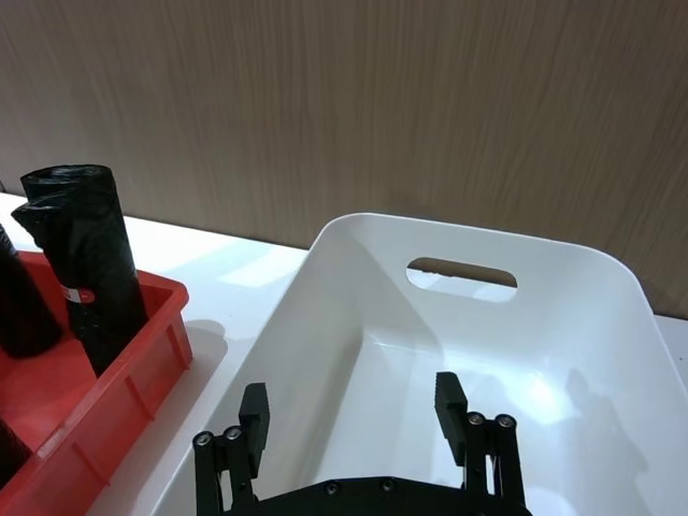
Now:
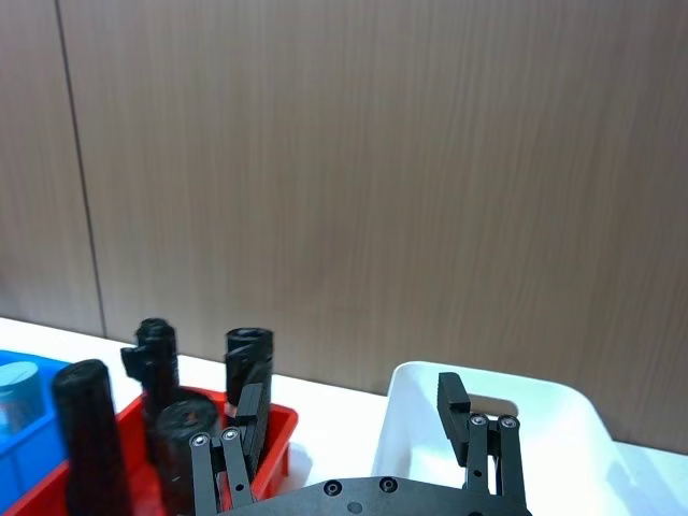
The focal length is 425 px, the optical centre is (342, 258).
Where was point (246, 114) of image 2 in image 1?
out of view
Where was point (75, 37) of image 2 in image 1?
out of view
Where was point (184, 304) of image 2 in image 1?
[73, 144]
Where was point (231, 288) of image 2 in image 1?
[123, 116]
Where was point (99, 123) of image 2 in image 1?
out of view
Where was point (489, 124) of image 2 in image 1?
out of view
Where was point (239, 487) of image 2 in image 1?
on the gripper
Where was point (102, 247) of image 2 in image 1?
out of view
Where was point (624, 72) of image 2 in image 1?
out of view
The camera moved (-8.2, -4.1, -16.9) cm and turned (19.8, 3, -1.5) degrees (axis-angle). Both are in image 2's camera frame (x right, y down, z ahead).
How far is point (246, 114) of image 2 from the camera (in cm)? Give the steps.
In image 1: out of view, so can't triangulate
Estimated depth ≈ 51.9 cm
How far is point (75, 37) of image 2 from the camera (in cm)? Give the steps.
In image 1: out of view, so can't triangulate
Estimated depth ≈ 54.8 cm
